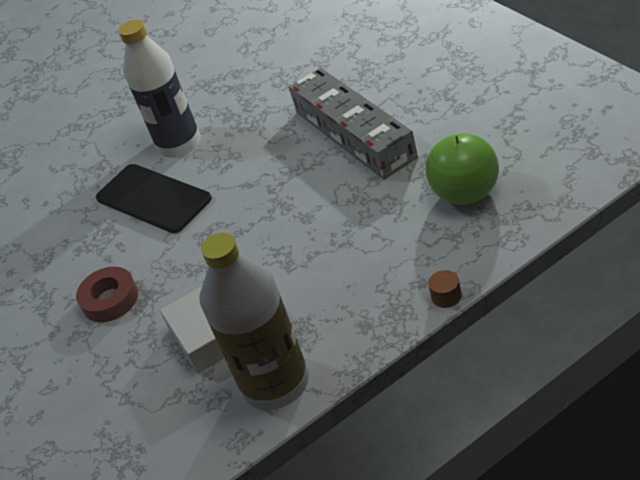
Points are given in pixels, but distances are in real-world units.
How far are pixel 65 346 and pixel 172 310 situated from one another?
0.439 ft

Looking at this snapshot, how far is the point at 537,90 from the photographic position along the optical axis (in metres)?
1.238

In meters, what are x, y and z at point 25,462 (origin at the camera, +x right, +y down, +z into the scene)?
(-0.284, 0.215, 1.019)

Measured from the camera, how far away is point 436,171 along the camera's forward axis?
1095mm

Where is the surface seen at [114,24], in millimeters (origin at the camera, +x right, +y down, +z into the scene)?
(-304, -319, 1562)

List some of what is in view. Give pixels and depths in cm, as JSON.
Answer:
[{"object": "cap", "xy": [445, 288], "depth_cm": 102.4}, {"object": "bottle", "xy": [251, 326], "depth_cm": 91.5}]

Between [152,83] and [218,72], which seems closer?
[152,83]

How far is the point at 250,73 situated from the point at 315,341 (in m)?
0.482

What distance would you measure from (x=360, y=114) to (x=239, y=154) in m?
0.164

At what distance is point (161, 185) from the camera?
1.257 metres

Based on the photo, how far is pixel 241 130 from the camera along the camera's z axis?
1.312m

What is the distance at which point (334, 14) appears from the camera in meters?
1.448

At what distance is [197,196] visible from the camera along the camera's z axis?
1.228 meters

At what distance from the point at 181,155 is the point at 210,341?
344 mm

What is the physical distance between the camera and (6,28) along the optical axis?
1.627m

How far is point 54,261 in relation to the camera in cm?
121.7

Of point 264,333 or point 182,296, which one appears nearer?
point 264,333

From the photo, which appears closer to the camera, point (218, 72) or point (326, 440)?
point (218, 72)
